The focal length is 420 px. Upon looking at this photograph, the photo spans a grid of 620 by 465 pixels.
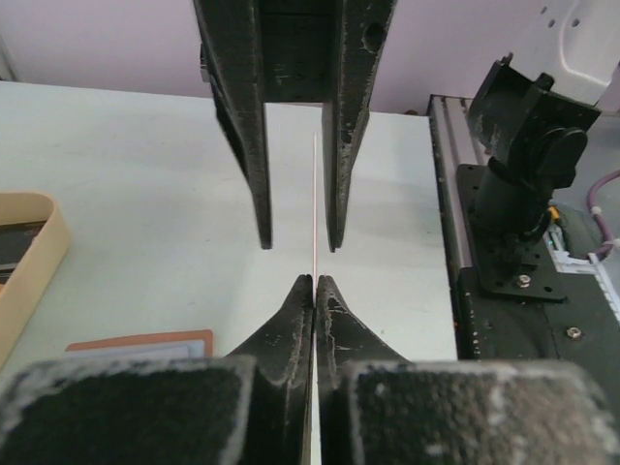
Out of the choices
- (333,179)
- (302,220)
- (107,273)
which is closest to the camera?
(333,179)

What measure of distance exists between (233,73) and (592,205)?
42.9cm

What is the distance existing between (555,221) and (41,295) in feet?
1.560

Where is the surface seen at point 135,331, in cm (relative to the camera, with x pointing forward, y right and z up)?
(31.7, -13.2, -7.5)

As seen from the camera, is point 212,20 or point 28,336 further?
point 28,336

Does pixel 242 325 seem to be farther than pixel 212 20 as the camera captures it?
Yes

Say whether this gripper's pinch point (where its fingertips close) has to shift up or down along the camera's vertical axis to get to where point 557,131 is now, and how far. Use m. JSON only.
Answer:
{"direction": "up", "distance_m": 0.093}

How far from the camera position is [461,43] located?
59.8 cm

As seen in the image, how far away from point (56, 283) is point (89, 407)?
37.7 cm

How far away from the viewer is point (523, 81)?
312 millimetres

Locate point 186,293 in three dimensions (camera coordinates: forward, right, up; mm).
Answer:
(347, -102, -50)

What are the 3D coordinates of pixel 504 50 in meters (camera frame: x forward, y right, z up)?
(0.595, 0.283, 0.264)

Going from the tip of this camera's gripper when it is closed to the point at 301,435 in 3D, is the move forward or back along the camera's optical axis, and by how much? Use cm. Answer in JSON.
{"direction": "back", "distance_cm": 9.2}

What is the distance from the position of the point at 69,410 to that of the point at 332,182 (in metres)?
0.137

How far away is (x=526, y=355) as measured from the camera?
11.77 inches

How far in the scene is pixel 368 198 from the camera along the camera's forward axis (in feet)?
1.476

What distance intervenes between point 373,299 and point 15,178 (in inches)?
16.43

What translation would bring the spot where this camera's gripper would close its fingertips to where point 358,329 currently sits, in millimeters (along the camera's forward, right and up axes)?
(-56, 9, -4)

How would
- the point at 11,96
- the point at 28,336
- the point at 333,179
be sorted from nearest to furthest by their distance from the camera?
the point at 333,179 < the point at 28,336 < the point at 11,96

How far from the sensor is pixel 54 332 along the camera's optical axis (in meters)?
0.315

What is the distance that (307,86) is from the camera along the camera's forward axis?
0.628 ft

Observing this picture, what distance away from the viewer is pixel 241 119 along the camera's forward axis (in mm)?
149

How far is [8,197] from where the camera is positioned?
374mm

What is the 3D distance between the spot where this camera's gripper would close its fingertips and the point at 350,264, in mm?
227

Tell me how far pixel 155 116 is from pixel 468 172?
1.394ft

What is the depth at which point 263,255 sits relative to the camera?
1.249 feet

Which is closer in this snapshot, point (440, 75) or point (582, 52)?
point (582, 52)
